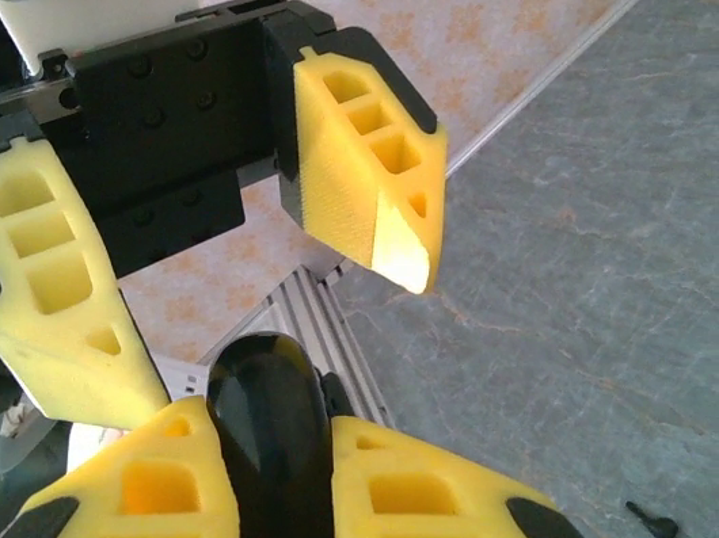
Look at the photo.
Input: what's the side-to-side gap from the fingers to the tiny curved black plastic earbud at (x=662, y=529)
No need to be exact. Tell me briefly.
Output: Something like 247 mm to the right.
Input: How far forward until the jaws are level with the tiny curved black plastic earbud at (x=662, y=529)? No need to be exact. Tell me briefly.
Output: 161 mm ahead.
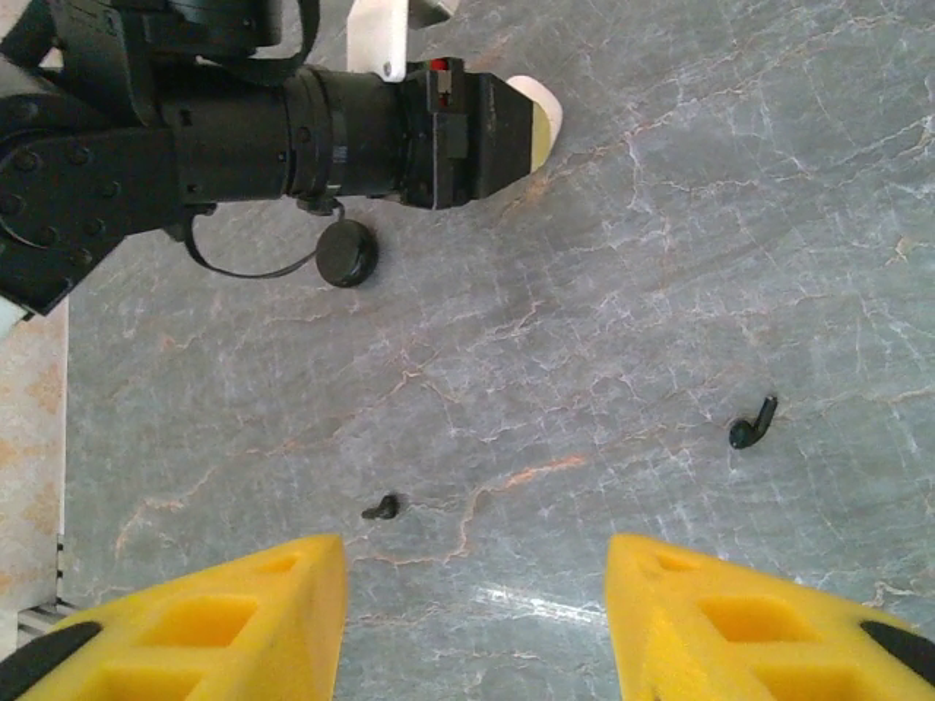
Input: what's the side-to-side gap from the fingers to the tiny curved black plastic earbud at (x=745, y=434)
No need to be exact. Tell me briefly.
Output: Something like 139 mm to the right.
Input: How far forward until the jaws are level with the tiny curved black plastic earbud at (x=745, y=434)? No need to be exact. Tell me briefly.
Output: 173 mm ahead.
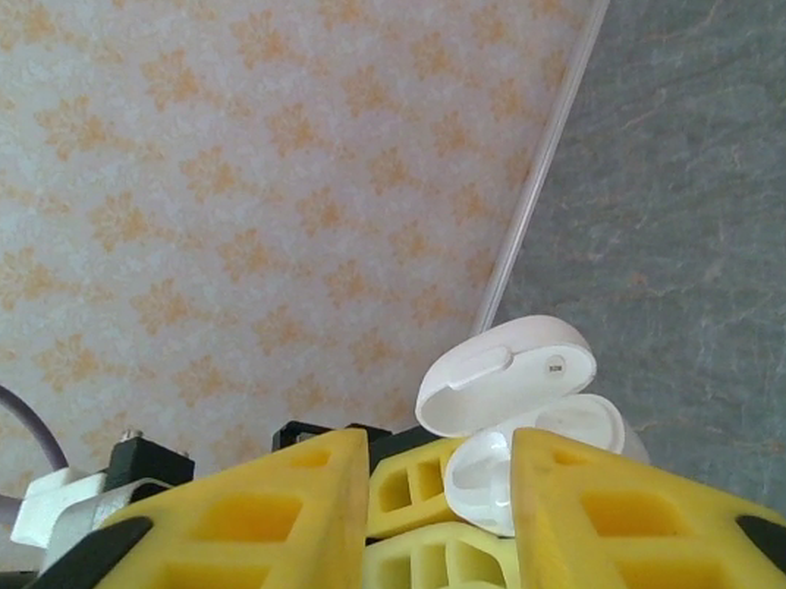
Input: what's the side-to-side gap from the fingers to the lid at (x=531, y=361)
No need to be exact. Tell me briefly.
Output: Something like 21 mm to the right.
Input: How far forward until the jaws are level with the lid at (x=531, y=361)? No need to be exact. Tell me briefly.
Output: 37 mm ahead.
